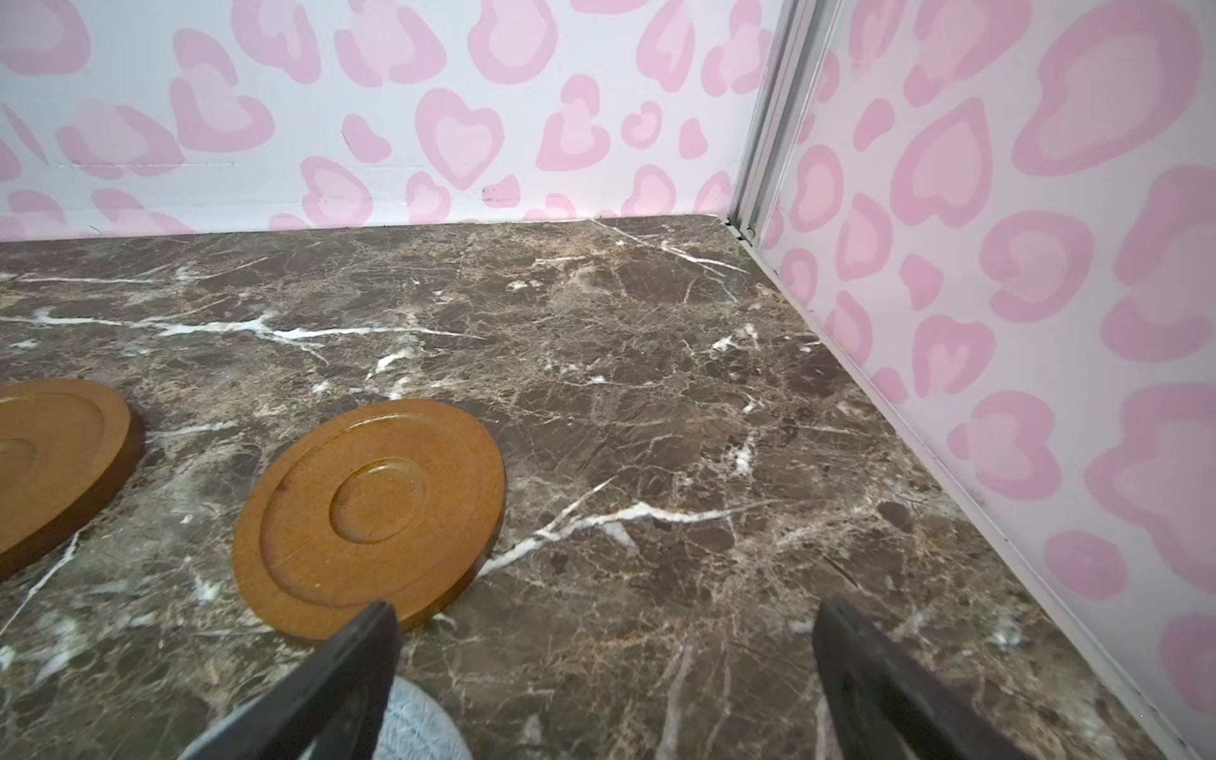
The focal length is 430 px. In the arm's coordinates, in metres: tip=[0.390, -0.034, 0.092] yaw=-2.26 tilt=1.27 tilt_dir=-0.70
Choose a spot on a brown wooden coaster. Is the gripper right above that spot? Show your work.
Brown wooden coaster: pixel (373, 510)
Going straight down, the gripper lands at: (588, 713)
Offset right in the picture ≈ -0.098 m
Offset up in the picture ≈ 0.068 m
Picture right, in the arm's axes = (cos(yaw), sin(yaw)) = (cos(-2.26), sin(-2.26)) = (-0.636, -0.772)
Picture up, in the arm's axes = (-sin(yaw), cos(yaw)) = (0.772, -0.636)
Move = offset right * picture right + offset up * picture up = -0.098 * (-0.636, -0.772) + 0.068 * (0.772, -0.636) = (0.115, 0.032) m
Target = tip + move = (0.390, -0.034) + (0.115, 0.032) = (0.505, -0.002) m
Length of the move = sqrt(0.115^2 + 0.032^2) = 0.119 m
Lined up (within 0.02 m)? 0.119 >= 0.02, so no
